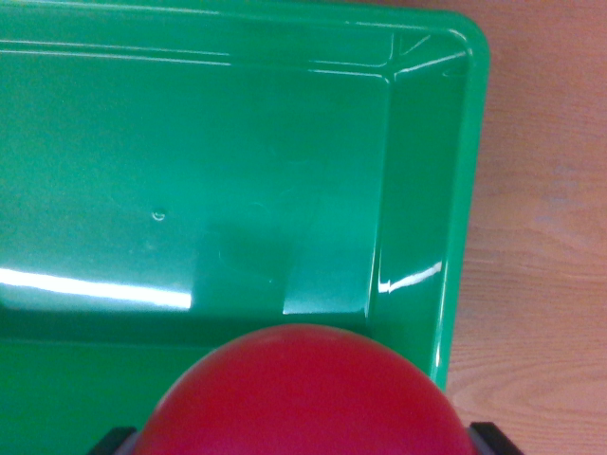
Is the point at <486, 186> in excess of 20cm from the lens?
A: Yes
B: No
A
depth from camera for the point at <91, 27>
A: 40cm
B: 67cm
A
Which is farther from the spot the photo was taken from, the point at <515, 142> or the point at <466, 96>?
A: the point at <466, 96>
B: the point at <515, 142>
B
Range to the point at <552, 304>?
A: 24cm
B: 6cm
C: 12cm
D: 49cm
D
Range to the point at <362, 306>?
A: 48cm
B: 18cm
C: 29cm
A
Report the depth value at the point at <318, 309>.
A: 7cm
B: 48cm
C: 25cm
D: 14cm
B
